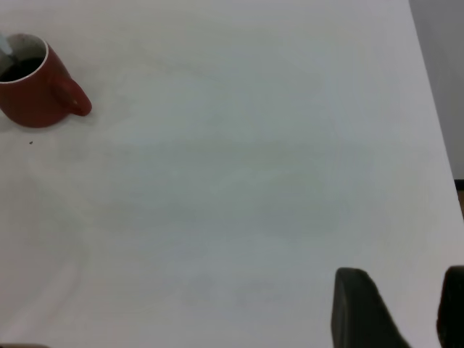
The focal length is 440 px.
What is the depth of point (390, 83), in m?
0.61
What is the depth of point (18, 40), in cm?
54.0
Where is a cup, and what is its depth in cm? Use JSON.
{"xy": [33, 93], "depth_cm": 52.7}
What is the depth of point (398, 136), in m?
0.57
